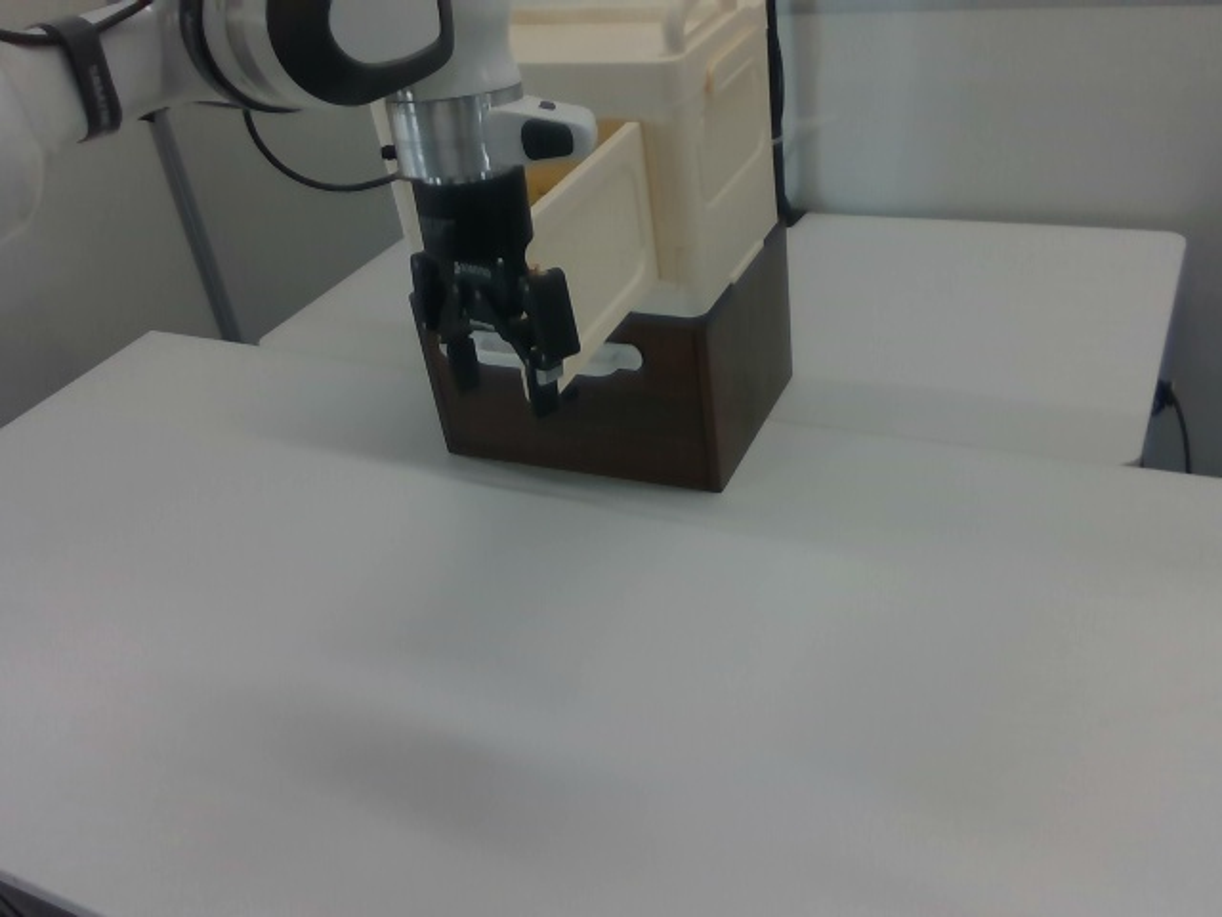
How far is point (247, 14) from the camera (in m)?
0.634
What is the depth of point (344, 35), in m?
0.629
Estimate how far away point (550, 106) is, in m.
0.745
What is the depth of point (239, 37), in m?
0.646
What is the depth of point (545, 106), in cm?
74.0
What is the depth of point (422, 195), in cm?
75.0
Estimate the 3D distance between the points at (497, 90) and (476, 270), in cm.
12.2
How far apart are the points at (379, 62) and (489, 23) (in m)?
0.094
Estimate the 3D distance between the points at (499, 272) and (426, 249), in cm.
5.2
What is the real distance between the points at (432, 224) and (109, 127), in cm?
19.7
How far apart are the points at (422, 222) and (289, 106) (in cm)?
11.7
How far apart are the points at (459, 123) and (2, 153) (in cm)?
27.1
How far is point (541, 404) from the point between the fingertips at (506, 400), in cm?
5.1
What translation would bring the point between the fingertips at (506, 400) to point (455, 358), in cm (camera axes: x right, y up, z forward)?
-3.9, 3.2, 1.4
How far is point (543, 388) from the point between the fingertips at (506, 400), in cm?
5.9
